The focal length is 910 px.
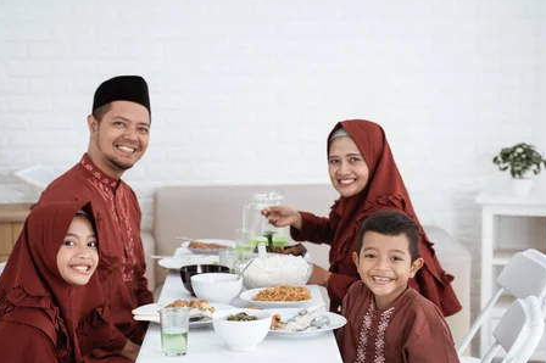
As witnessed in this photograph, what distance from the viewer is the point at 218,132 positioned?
4628 mm

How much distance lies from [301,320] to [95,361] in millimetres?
723

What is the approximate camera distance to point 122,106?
3229mm

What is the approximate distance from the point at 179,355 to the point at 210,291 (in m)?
0.50

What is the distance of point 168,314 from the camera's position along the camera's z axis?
6.61ft

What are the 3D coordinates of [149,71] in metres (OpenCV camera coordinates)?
(-0.62, -0.55, 4.58)

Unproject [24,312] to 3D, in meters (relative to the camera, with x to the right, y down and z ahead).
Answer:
(-0.60, 0.32, 2.20)

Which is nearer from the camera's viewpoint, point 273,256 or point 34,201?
point 273,256

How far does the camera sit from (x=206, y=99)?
181 inches

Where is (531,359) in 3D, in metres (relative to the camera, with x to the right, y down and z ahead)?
(1.25, 0.86, 4.39)

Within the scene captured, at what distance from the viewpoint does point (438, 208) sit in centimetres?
470

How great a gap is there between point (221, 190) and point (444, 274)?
177cm

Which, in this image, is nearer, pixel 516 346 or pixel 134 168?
pixel 516 346

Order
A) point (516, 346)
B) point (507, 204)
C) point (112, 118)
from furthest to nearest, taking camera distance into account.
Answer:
point (507, 204) → point (112, 118) → point (516, 346)

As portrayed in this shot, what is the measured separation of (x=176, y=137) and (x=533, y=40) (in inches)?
73.3

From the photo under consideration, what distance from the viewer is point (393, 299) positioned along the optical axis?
2.41m

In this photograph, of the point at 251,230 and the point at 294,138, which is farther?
the point at 294,138

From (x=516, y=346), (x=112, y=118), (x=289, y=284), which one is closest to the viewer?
(x=516, y=346)

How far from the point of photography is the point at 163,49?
4.57m

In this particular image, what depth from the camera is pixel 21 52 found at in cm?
454

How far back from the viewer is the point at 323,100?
4.63 metres

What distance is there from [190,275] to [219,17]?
7.22ft

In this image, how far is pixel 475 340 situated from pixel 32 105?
2.53 meters
